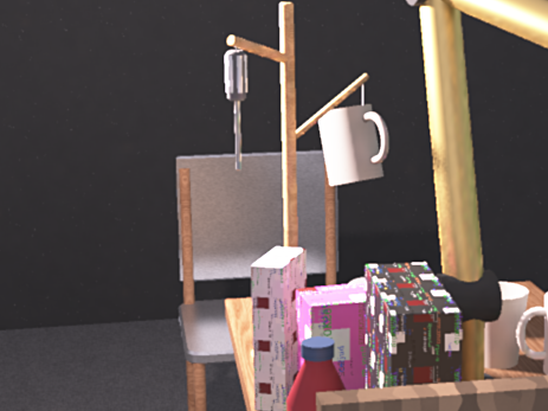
Q1. The mug at pixel <353, 143> or the spot at <491, 306>, which one's closer?
A1. the spot at <491, 306>

Q2. Tell me the distance from the camera to the box at pixel <276, 325>. I need it in feet.
A2. about 4.2ft

Q3. Looking at this photo, what's the depth of the screwdriver at pixel <237, 91>, in feet?
A3. about 4.4ft

Q4. What distance separates the spot at <387, 377> from the camera, in feet?
A4. about 3.2ft

Q5. I want to know how far the screwdriver at pixel <237, 91> is from the mug at pixel <353, 143>. I need it in feet.
A5. about 0.8ft

